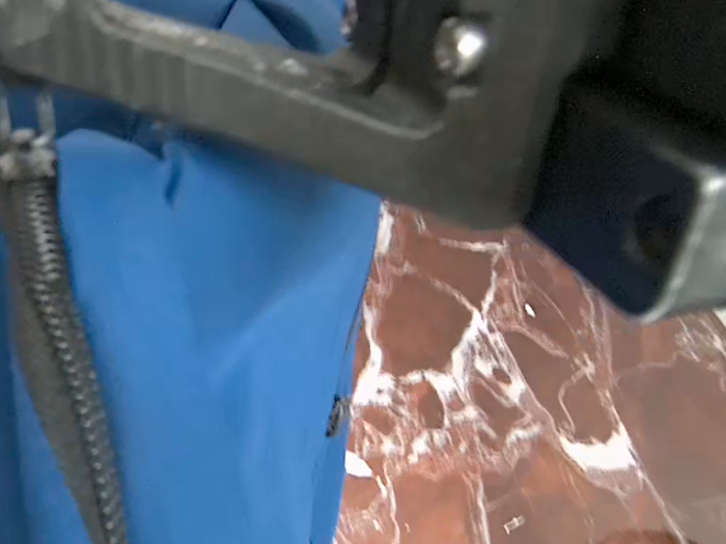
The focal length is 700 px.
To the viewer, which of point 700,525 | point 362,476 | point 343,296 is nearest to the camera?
point 343,296

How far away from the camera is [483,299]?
49.9 centimetres

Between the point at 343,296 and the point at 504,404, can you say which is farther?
the point at 504,404

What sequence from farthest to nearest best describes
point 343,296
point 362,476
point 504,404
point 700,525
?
point 700,525 → point 504,404 → point 362,476 → point 343,296

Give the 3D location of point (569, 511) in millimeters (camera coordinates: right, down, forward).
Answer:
(111, 130, 445)

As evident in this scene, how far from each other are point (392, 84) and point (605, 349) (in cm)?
46.6

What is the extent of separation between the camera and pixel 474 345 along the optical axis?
1.541 feet

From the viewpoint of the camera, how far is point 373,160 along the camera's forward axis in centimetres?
10.9

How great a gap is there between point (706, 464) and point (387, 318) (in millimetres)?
251

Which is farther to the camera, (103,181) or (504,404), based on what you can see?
(504,404)

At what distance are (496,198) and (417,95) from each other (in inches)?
0.70

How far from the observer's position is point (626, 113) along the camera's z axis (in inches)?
4.04

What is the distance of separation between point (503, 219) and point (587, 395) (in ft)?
1.381

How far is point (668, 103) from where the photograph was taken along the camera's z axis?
0.342ft

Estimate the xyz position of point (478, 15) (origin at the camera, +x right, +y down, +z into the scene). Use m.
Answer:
(0.013, -0.030, 0.102)

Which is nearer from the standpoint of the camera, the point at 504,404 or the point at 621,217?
the point at 621,217

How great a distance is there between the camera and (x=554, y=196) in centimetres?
11.3

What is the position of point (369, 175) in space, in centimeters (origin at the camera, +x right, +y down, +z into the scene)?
(0.0, -1.3, 10.9)

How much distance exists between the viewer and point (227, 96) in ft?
0.332

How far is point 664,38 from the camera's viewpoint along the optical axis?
104 millimetres

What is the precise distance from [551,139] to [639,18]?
1.6 cm

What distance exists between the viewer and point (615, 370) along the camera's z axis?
543 millimetres
